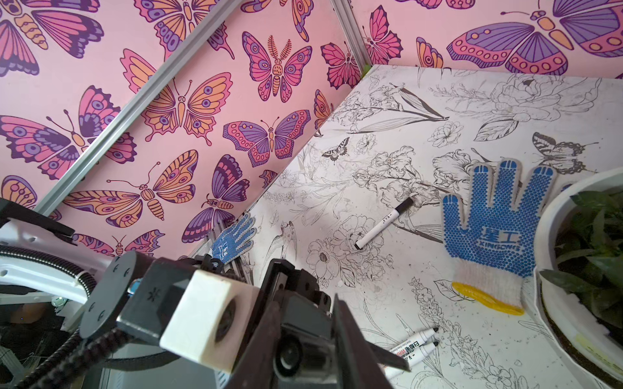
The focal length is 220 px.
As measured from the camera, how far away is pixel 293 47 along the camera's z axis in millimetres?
652

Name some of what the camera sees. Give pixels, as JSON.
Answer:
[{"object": "cap", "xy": [290, 362]}]

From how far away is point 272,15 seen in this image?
592 millimetres

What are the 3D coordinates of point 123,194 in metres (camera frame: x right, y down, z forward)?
(-0.500, 0.015, 0.602)

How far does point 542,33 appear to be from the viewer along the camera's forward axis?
0.38m

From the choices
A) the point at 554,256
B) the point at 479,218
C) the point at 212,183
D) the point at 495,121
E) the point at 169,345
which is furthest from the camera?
the point at 212,183

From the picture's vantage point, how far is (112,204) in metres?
0.60

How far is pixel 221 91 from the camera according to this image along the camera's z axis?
1.997ft

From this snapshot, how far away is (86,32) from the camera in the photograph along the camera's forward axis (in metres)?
0.45

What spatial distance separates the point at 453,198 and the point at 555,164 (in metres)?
0.14

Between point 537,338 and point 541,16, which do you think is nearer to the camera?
point 537,338

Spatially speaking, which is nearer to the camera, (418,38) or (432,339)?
(432,339)

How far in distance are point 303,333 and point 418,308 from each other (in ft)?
0.90

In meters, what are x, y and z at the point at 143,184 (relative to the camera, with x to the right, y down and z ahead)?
(-0.453, -0.013, 0.614)

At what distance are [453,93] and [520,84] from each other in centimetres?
10.8

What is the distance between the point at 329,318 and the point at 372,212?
1.127ft

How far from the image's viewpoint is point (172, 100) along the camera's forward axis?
22.30 inches

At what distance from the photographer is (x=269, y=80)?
657mm
